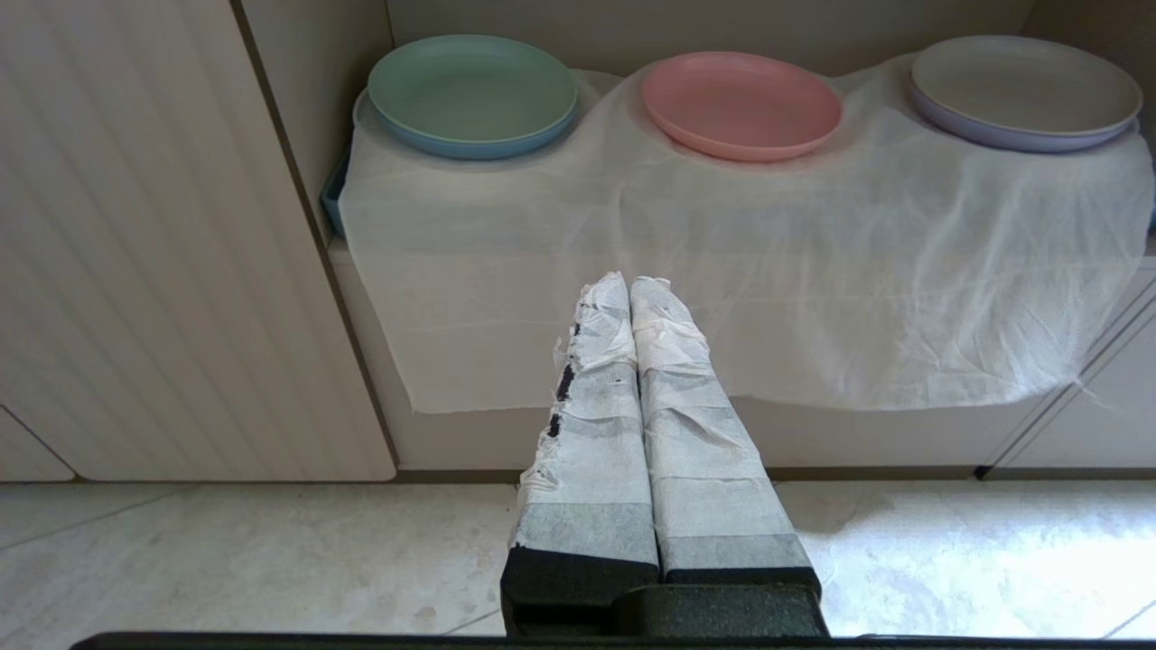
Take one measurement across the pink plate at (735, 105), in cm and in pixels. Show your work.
Actual size ~ 19.5 cm
Edges: (642, 90), (838, 123)
Apparent size = sqrt((838 - 642)**2 + (123 - 90)**2) = 199 px
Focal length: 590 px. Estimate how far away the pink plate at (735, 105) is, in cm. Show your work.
Depth = focal length * actual size / apparent size = 590 * 19.5 / 199 = 57.8 cm
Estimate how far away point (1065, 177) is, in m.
0.530
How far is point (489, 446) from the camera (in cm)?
74.8
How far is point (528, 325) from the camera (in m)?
0.583
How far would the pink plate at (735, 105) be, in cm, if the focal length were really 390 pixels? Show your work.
Depth = focal length * actual size / apparent size = 390 * 19.5 / 199 = 38.2 cm
